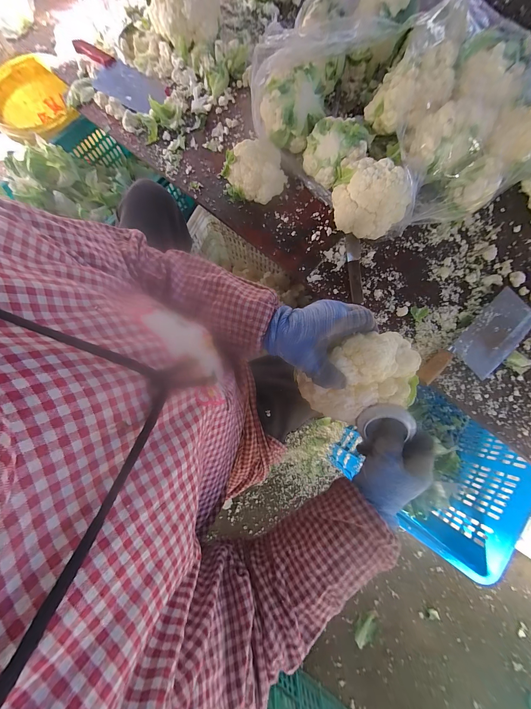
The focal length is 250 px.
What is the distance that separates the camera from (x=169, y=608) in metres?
0.170

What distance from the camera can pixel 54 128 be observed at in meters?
0.726

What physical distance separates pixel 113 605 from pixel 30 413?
0.100m

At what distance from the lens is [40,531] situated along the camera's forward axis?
4.21 inches

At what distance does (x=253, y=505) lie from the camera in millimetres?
791

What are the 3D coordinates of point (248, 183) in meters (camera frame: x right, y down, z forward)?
(-0.035, -0.359, 0.521)

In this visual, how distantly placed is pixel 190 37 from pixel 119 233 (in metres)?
0.695

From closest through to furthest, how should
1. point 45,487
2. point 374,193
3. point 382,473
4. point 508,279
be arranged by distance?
1. point 45,487
2. point 382,473
3. point 374,193
4. point 508,279

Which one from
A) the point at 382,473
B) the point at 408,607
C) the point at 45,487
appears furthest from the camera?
the point at 408,607

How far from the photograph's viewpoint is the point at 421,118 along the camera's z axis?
47.6 centimetres

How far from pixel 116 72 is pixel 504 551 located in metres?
1.442

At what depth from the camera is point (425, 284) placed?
530 millimetres

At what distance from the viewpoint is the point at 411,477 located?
0.882 feet

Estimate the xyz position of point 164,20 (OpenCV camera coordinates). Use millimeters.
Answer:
(-241, -797, 593)

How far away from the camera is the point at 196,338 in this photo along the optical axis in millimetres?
230

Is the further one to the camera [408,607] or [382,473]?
[408,607]

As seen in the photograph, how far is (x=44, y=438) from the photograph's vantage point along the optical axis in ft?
0.372

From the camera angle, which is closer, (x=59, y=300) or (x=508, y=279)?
(x=59, y=300)

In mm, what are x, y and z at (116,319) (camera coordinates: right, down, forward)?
(-102, -24, 170)

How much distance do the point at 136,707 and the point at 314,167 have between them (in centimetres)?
71.8

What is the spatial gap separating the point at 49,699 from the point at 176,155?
31.81 inches

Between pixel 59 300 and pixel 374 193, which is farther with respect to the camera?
pixel 374 193

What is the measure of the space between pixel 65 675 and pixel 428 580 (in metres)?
0.981
